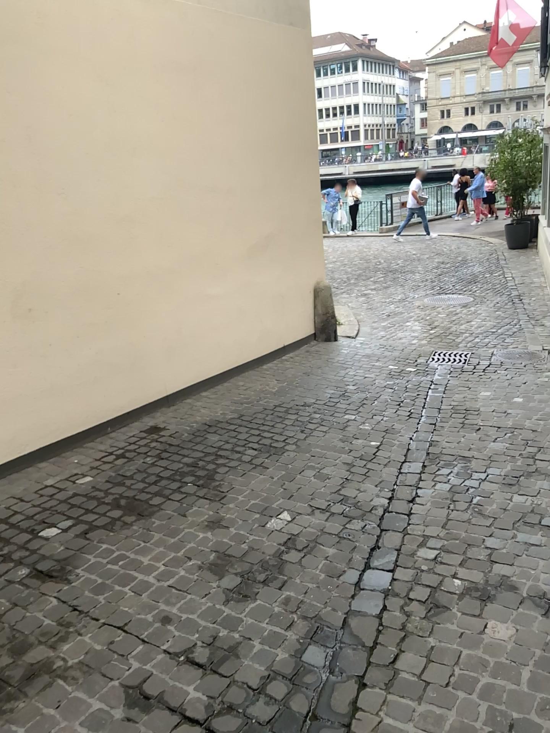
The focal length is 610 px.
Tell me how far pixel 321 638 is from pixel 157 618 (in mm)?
654

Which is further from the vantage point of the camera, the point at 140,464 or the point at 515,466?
the point at 140,464

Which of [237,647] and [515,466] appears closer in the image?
[237,647]

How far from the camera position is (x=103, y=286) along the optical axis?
174 inches

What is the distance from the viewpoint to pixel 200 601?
2541mm

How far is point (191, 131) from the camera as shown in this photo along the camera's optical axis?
16.2ft

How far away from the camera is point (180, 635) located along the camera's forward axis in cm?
234

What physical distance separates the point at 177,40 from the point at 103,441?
311cm

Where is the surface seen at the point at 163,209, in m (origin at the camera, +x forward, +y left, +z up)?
(4.80, 0.86, 1.17)

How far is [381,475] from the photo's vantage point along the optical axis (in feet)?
12.1

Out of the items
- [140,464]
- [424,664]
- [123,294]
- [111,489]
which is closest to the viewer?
[424,664]

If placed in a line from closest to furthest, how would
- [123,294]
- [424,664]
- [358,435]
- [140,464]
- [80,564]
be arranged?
[424,664], [80,564], [140,464], [358,435], [123,294]

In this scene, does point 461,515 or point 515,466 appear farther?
point 515,466

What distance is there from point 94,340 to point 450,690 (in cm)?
325

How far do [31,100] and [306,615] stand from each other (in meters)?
3.33

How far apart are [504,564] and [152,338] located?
313cm

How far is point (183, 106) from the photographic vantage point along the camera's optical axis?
15.9 feet

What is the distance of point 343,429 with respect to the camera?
174 inches

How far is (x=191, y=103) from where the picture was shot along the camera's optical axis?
4.92 m

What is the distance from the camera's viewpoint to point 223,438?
14.3ft

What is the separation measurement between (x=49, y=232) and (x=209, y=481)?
1.90 meters

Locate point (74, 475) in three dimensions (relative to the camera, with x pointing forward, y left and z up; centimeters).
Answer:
(380, 123, -72)

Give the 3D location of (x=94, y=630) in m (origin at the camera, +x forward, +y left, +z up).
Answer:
(2.39, 0.70, -1.06)
